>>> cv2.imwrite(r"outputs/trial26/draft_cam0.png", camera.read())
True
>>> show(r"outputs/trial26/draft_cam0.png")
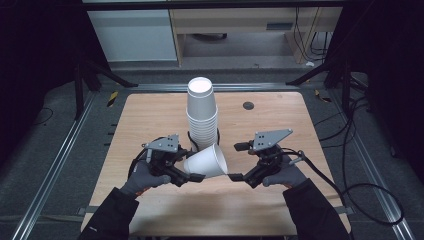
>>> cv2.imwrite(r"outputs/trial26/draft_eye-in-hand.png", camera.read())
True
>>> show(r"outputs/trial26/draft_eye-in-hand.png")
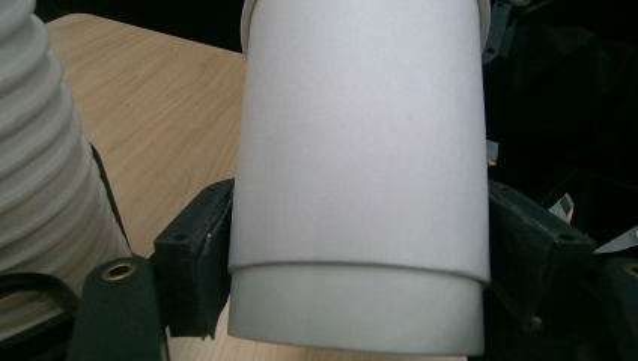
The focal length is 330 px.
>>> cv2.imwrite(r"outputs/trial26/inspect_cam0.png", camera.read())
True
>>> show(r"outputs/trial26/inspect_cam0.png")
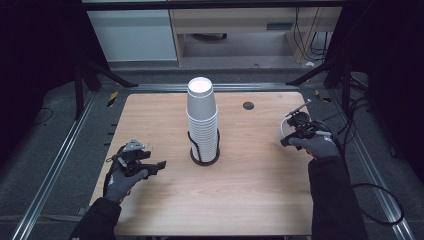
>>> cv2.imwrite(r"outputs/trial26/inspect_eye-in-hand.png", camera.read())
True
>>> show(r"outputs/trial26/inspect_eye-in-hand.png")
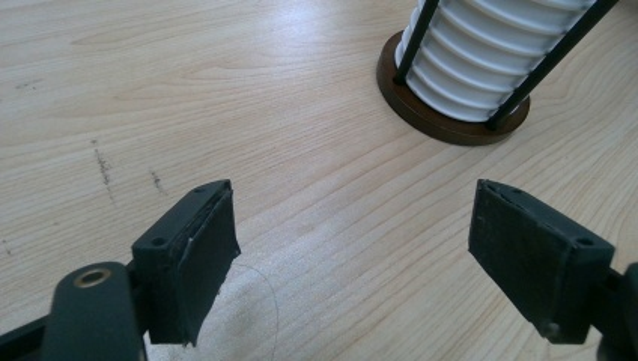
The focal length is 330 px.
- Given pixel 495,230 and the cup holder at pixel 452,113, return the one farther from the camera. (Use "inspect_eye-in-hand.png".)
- the cup holder at pixel 452,113
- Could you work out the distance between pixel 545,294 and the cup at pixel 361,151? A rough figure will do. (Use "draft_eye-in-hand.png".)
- 5 cm
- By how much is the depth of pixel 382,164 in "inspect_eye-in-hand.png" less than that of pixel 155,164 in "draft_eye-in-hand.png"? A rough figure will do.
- 14 cm
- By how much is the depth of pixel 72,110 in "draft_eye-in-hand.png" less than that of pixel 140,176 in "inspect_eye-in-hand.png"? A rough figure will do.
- 4 cm
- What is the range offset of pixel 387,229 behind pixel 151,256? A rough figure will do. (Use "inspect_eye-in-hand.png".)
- 10 cm
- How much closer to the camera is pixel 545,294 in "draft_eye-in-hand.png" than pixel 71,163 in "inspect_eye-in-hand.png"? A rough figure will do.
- 10 cm
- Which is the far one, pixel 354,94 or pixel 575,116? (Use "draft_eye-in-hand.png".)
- pixel 575,116
